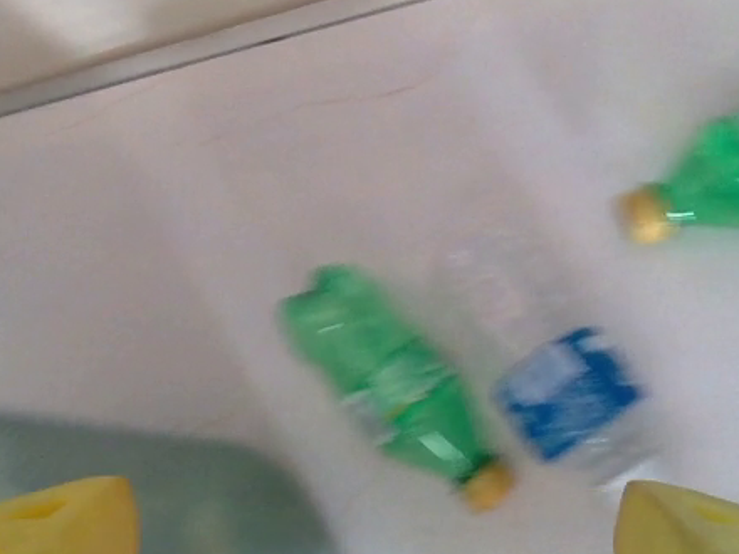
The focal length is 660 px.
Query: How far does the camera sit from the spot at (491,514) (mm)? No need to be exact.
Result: roughly 372 millimeters
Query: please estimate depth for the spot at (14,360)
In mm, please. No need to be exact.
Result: roughly 516 millimeters
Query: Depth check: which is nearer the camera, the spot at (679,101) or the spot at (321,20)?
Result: the spot at (679,101)
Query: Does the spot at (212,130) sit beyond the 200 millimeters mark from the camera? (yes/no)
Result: yes
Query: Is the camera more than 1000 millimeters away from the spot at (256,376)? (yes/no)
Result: no
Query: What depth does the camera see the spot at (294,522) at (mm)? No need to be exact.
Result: roughly 373 millimeters
